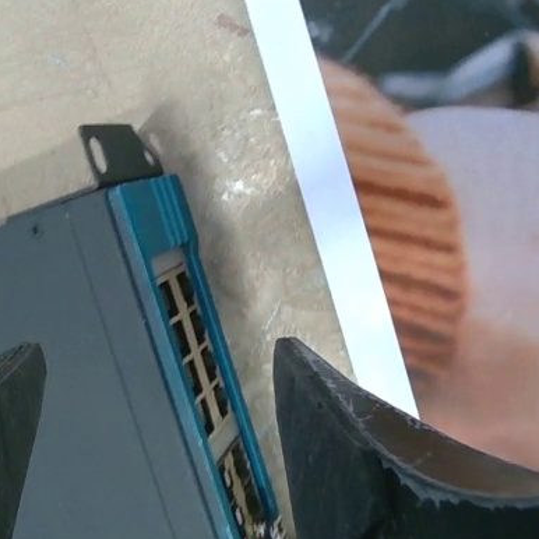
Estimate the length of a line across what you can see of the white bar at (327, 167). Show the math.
True size ≈ 1.6 cm
Opposite edges: (296, 177), (345, 162)
Apparent size = √((345 - 296)² + (177 - 162)²) = 51 px
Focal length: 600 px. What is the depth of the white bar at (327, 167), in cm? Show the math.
Distance = focal length × true size / apparent size = 600 × 1.6 / 51 = 18.8 cm
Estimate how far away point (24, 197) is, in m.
0.252
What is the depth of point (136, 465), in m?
0.200
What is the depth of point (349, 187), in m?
0.192
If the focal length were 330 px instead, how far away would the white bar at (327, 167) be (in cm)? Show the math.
Distance = focal length × true size / apparent size = 330 × 1.6 / 51 = 10.4 cm
